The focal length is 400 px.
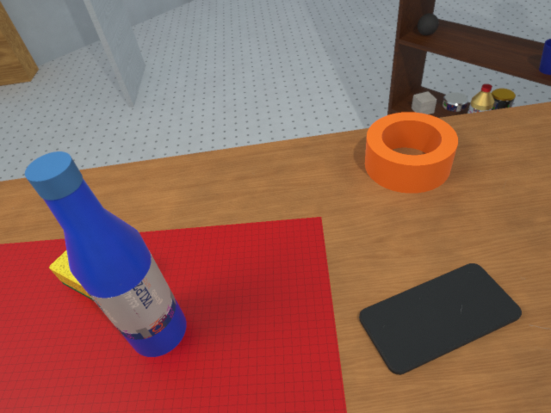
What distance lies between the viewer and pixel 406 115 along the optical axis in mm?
569

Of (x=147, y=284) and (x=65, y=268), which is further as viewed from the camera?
(x=65, y=268)

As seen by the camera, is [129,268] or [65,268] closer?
[129,268]

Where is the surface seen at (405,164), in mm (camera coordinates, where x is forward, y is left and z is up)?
(500, -160, 52)

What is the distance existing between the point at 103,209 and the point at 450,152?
1.341 feet

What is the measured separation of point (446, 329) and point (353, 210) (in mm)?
185

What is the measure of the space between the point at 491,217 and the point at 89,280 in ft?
1.46

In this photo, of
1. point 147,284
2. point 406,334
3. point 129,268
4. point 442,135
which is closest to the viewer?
point 129,268

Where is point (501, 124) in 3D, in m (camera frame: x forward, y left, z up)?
(0.609, -0.341, 0.124)

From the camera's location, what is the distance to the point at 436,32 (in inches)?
53.59

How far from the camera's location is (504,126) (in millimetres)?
604

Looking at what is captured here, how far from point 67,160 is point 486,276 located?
0.41m

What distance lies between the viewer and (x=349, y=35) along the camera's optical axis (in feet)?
8.73

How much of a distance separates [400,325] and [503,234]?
180 millimetres

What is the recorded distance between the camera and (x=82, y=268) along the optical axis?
12.11 inches

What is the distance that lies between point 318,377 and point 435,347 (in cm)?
11.4

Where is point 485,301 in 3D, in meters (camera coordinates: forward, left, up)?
(0.406, -0.212, -0.096)

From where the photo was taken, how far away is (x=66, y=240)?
11.88 inches

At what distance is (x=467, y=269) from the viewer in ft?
1.42

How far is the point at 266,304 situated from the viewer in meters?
0.44

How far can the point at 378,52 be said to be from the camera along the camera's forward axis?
2465mm

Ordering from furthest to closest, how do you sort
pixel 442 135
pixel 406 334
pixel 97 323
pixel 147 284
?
pixel 442 135
pixel 97 323
pixel 406 334
pixel 147 284
